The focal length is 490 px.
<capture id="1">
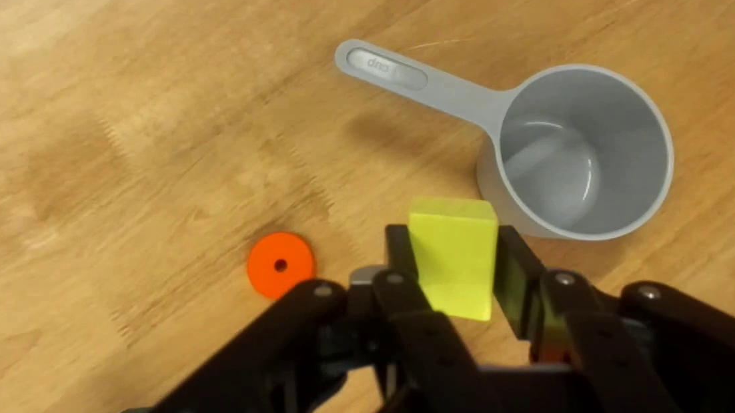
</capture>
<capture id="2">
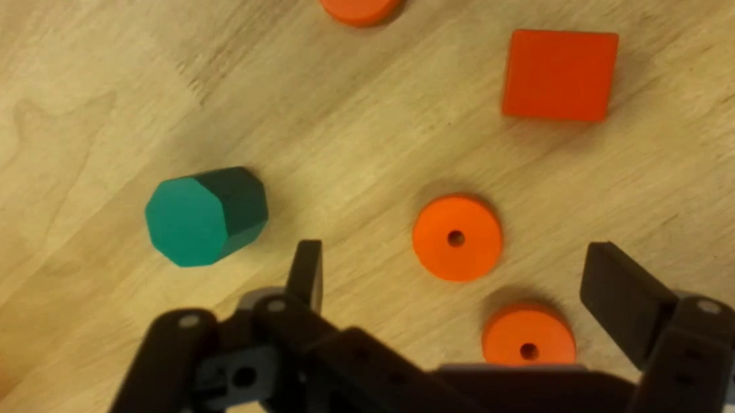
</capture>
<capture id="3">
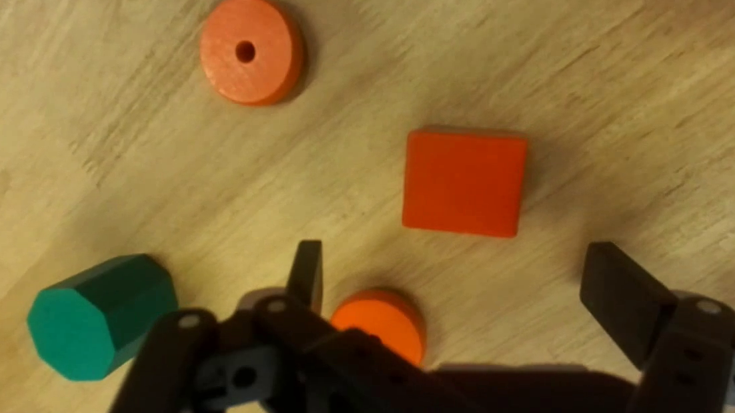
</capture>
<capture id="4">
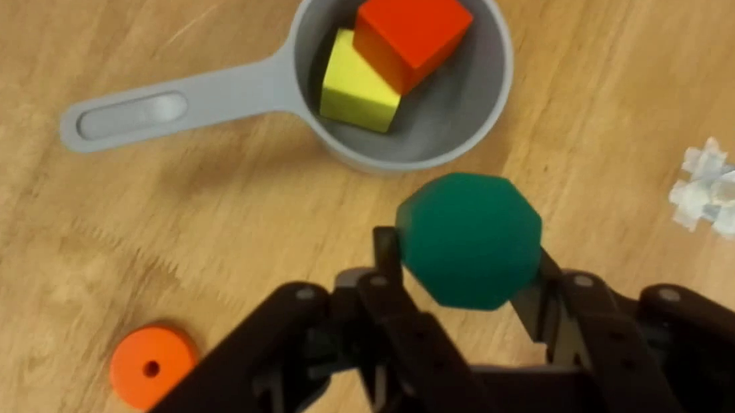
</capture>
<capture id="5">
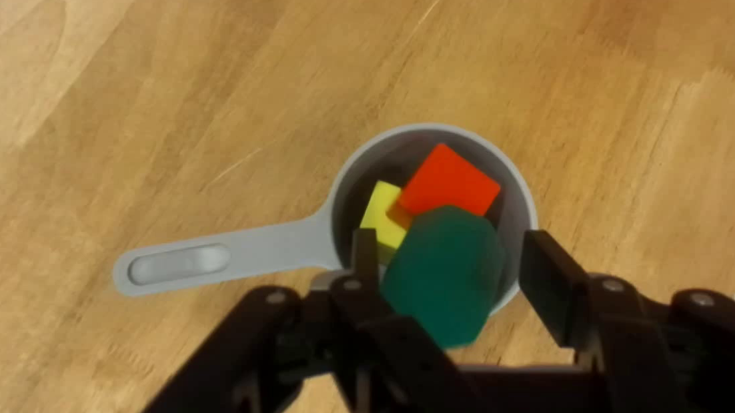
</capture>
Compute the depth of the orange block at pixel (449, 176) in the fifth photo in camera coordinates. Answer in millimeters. 194 mm
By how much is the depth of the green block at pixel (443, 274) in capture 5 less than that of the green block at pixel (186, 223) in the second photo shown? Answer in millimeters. 40 mm
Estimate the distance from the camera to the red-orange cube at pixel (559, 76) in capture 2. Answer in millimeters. 162 mm
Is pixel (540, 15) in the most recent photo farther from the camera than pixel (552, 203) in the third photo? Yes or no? Yes
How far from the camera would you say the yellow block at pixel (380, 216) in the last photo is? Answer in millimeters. 206 mm
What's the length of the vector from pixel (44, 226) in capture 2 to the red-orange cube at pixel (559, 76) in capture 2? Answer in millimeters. 267 mm
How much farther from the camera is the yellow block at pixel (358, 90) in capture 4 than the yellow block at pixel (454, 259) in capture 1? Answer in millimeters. 51 mm
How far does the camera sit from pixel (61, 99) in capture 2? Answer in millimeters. 248 mm
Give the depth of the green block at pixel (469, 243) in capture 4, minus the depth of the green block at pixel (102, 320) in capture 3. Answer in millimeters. -32 mm
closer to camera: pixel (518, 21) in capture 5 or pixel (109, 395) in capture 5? Pixel (109, 395) in capture 5
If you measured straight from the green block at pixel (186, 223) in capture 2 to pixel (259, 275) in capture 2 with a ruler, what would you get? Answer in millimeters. 53 mm
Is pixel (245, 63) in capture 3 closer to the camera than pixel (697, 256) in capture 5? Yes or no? Yes
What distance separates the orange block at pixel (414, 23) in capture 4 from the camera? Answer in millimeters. 184 mm
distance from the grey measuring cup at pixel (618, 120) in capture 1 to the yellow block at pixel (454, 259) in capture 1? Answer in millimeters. 162 mm
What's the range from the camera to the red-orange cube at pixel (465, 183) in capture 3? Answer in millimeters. 137 mm
